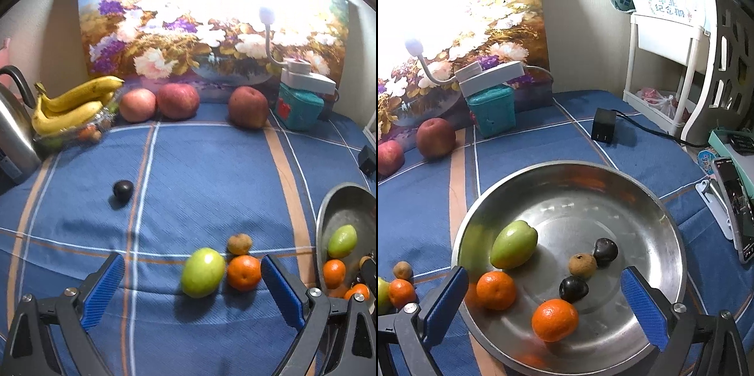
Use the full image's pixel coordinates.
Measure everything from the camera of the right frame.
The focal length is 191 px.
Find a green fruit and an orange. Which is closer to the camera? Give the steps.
Green fruit: pixel (514, 245), depth ≈ 17.2 cm
Orange: pixel (555, 319), depth ≈ 13.1 cm
Depths: 13.1 < 17.2
Closer to the camera: orange
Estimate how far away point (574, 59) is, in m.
0.380
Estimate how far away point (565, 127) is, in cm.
33.4
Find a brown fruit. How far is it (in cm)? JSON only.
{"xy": [583, 265], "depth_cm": 16.8}
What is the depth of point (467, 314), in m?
0.138
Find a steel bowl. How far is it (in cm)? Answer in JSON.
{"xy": [653, 199], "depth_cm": 19.3}
